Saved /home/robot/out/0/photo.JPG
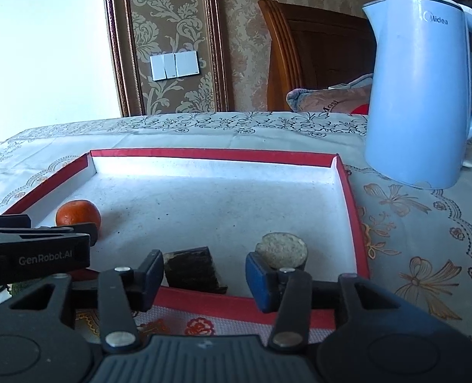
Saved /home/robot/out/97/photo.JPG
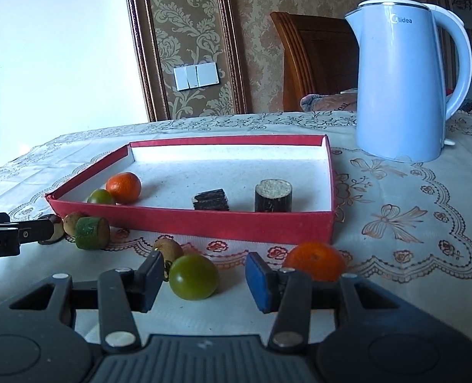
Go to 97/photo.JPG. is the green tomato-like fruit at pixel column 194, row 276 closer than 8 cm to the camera no
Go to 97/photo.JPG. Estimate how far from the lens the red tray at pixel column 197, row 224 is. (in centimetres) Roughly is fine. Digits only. 25
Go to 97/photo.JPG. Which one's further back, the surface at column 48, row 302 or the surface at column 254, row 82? surface at column 254, row 82
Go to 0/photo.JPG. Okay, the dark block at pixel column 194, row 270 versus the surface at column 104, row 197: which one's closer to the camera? dark block at pixel column 194, row 270
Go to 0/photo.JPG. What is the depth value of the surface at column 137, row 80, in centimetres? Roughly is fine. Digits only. 88
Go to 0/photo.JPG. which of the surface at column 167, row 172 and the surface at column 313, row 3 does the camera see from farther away surface at column 313, row 3
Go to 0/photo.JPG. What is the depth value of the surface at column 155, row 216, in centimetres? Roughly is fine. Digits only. 27
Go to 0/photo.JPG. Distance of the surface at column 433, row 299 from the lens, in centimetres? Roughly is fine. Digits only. 16
